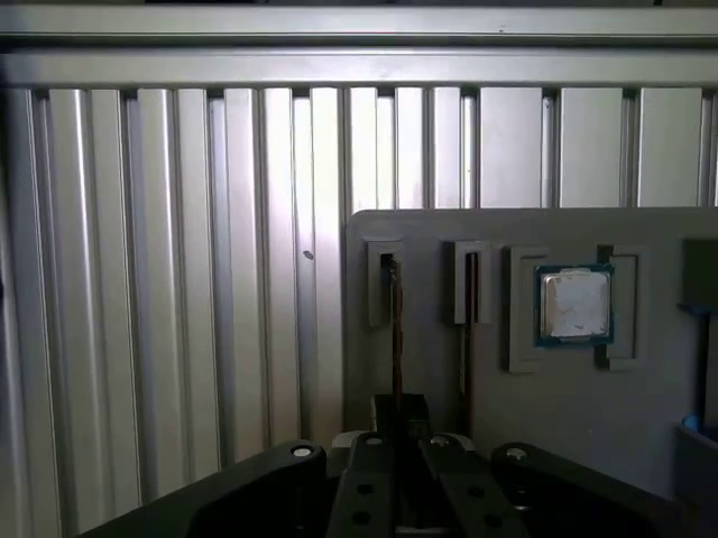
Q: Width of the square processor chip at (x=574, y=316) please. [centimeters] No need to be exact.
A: 3 centimeters
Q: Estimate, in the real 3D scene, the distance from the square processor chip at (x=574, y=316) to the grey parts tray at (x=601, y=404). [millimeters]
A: 51 millimeters
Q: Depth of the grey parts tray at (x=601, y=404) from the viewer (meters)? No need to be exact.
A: 0.21 meters
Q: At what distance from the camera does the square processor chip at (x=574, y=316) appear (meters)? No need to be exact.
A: 0.20 meters
